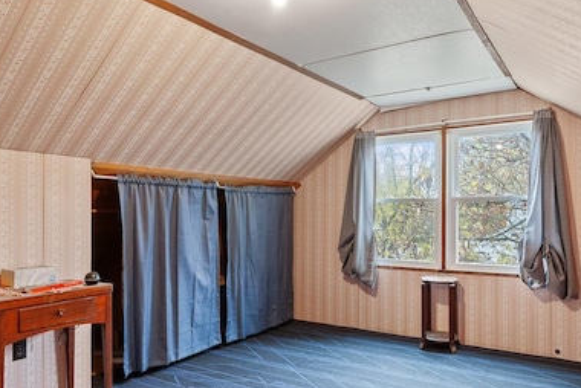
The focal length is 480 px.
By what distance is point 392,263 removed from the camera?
493cm

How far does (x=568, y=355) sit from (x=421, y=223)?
177 centimetres

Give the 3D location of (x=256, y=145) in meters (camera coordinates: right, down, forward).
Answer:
(-0.30, -0.42, 4.38)

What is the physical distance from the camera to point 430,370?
374cm

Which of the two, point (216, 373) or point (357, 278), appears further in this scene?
point (357, 278)

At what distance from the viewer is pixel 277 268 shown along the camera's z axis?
207 inches

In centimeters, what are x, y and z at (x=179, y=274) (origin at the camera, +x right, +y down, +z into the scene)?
(-93, 69, 406)

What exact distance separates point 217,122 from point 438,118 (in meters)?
2.19

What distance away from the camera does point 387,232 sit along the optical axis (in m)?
5.01

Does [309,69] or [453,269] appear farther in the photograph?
[453,269]

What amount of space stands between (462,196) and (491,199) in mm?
272

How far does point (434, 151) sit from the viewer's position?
474 cm

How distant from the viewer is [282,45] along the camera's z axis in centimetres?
310

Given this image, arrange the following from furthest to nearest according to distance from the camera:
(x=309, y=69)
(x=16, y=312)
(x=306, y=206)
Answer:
(x=306, y=206) → (x=309, y=69) → (x=16, y=312)

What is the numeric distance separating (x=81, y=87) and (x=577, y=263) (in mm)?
3938

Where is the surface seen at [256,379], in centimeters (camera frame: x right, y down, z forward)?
(-26, 144, 361)

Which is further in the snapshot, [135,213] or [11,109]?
[135,213]

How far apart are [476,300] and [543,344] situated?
2.22 feet

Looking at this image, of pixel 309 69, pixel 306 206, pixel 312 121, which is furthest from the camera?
pixel 306 206

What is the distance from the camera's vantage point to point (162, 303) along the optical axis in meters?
3.90

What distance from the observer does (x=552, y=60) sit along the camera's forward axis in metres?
2.60

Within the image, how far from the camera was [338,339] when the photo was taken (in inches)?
185

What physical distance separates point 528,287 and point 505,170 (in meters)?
1.10
